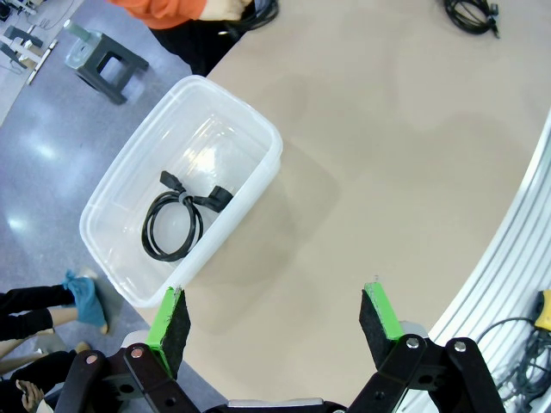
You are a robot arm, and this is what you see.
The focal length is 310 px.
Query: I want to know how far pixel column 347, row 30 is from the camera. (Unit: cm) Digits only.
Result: 52.6
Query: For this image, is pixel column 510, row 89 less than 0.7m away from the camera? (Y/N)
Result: Y
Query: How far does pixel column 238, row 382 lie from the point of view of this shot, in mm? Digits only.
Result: 480
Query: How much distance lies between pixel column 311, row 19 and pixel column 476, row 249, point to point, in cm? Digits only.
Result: 52.9
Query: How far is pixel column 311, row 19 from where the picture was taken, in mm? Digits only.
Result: 547
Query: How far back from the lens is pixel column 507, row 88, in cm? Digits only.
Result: 44.2
